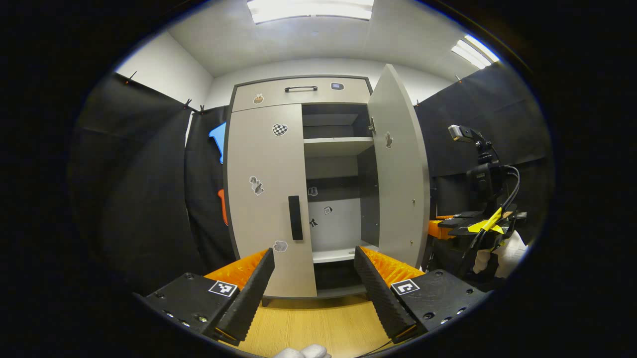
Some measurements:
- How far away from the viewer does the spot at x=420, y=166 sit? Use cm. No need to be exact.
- approx. 25 cm
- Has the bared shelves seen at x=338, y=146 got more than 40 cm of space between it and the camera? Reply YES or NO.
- YES
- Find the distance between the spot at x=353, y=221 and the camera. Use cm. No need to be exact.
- approx. 75 cm
